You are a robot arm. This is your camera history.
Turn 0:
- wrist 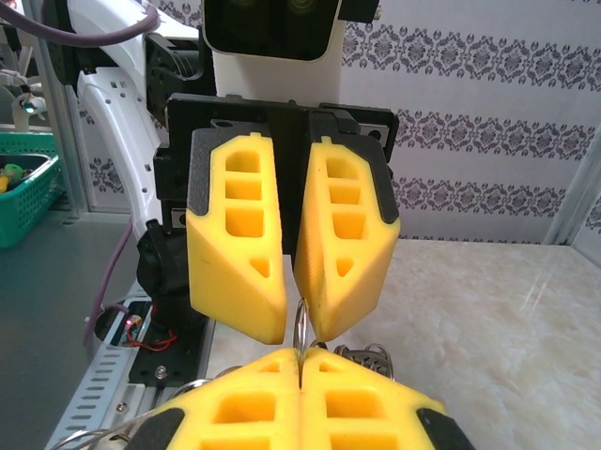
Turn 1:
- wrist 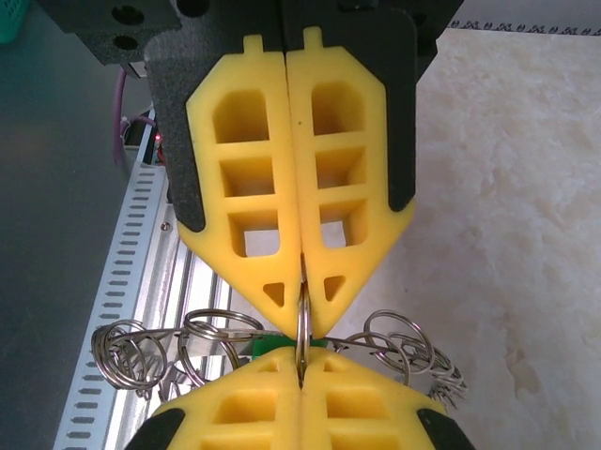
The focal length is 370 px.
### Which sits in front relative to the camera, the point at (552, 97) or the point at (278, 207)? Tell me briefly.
the point at (278, 207)

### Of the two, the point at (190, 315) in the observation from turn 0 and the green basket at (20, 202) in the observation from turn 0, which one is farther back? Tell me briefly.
My answer is the green basket at (20, 202) in the observation from turn 0.

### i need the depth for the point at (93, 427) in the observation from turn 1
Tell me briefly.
It's 303 mm away.

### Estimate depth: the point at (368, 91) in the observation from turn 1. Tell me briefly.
Maybe 74 mm.

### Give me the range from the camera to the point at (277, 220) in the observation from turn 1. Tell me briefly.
Roughly 85 mm from the viewpoint.

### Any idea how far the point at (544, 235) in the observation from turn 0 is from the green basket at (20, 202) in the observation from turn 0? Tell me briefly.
Best guess: 1039 mm.

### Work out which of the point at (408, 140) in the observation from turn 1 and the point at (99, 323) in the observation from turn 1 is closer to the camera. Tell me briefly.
The point at (408, 140) in the observation from turn 1, it seems.

